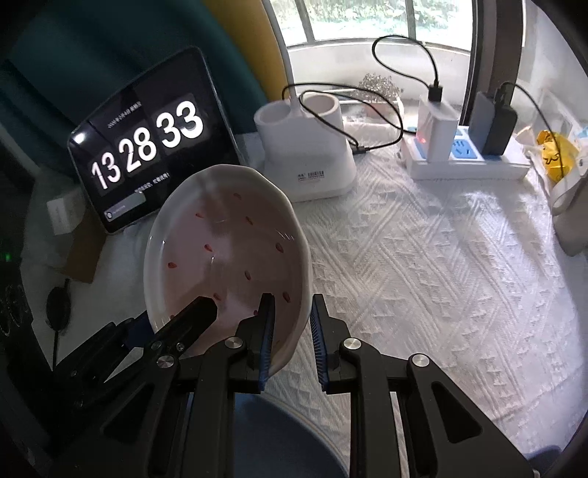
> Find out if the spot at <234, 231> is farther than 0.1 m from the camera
Yes
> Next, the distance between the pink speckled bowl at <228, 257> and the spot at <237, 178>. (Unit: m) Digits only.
0.061
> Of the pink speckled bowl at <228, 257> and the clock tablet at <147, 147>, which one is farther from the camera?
clock tablet
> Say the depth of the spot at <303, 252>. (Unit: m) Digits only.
0.099
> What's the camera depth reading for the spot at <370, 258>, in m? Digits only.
0.187
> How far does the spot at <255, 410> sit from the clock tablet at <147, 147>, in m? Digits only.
0.300
